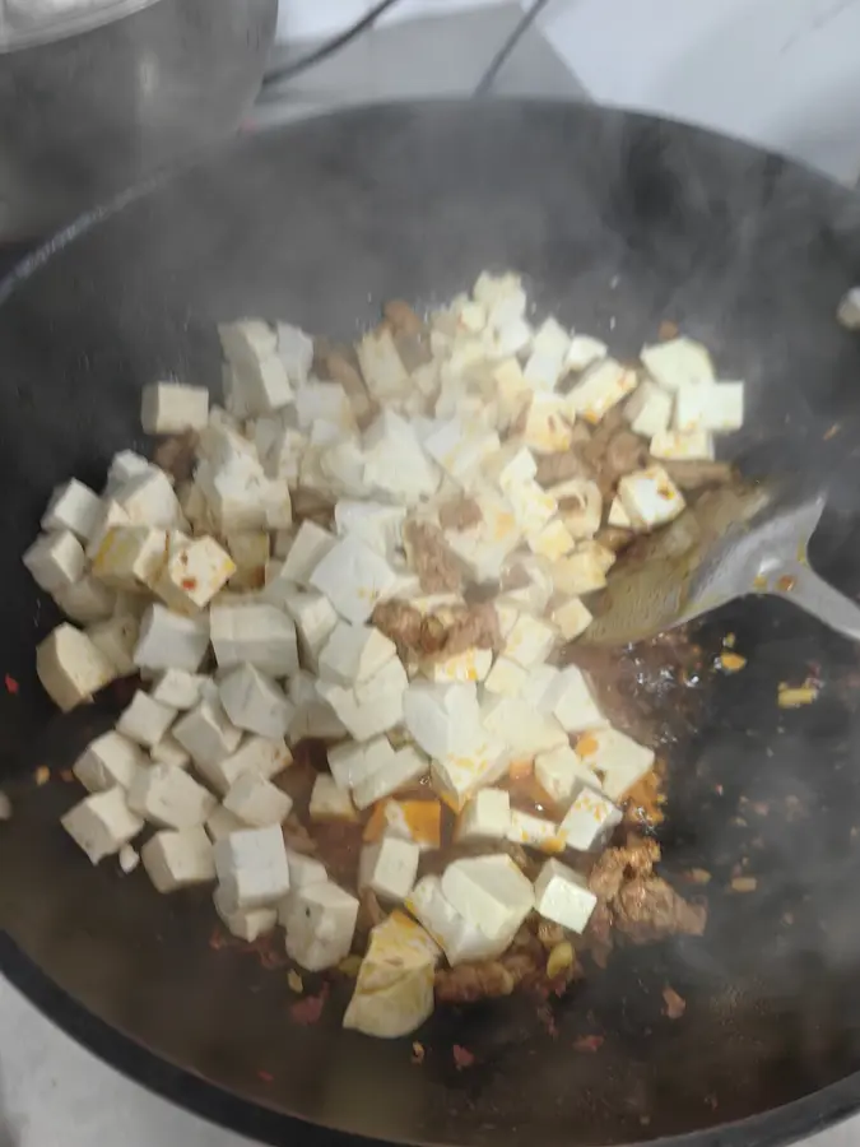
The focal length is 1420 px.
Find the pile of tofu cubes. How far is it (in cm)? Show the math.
Pixel: (320, 651)
Opposite edges: (223, 916), (524, 295)
Size in pixels = √((524 − 223)² + (916 − 295)²) = 690 px
True size ≈ 22.1 cm
Depth = focal length × true size ÷ size in pixels = 1420 × 22.1 ÷ 690 = 45.5 cm
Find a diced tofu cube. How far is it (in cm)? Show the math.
Pixel: (394, 980)
Opposite edges: (377, 1036), (412, 920)
Size in pixels = √((412 − 377)² + (1036 − 920)²) = 121 px
True size ≈ 3.5 cm
Depth = focal length × true size ÷ size in pixels = 1420 × 3.5 ÷ 121 = 41.1 cm
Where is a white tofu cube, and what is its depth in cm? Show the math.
Pixel: (246, 762)
Opposite edges: (201, 775), (288, 750)
Size in pixels = √((288 − 201)² + (775 − 750)²) = 91 px
True size ≈ 2.8 cm
Depth = focal length × true size ÷ size in pixels = 1420 × 2.8 ÷ 91 = 43.7 cm
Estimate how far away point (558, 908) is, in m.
0.427
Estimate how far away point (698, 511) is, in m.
0.497
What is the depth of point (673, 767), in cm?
46.6
